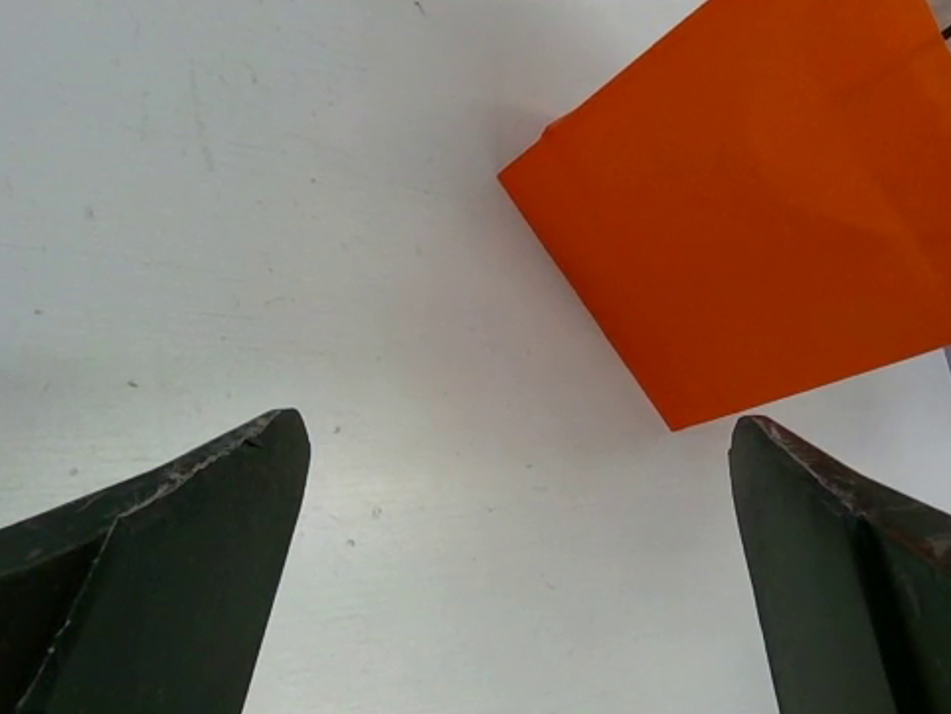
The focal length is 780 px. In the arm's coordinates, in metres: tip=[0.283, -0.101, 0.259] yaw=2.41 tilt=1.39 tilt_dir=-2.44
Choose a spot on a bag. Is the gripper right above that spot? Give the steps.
Bag: pixel (827, 188)
Spot straight below the gripper: (186, 584)
Error right in the image ≈ 0.202 m
Error up in the image ≈ 0.176 m
Image right, in the arm's axes = (cos(yaw), sin(yaw)) = (cos(2.41), sin(2.41)) = (-0.744, 0.668)
Image up, in the arm's axes = (-sin(yaw), cos(yaw)) = (-0.668, -0.744)
Move = error right × image right + error up × image up = 0.202 × (-0.744, 0.668) + 0.176 × (-0.668, -0.744) = (-0.268, 0.004) m
Target = tip + move = (0.283, -0.101) + (-0.268, 0.004) = (0.015, -0.097) m
Length of the move = √((-0.268)² + 0.004²) = 0.268 m
Lined up (within 0.02 m)? 0.268 ≥ 0.02, so no
